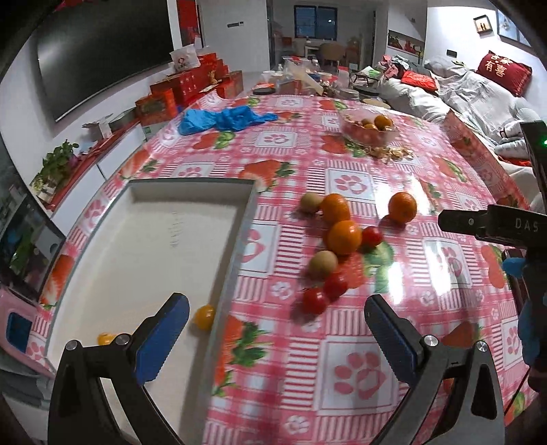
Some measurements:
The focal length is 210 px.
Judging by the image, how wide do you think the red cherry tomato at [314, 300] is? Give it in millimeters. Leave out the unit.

23

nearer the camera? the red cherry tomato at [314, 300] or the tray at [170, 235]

red cherry tomato

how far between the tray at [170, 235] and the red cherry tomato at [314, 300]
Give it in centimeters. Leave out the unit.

18.2

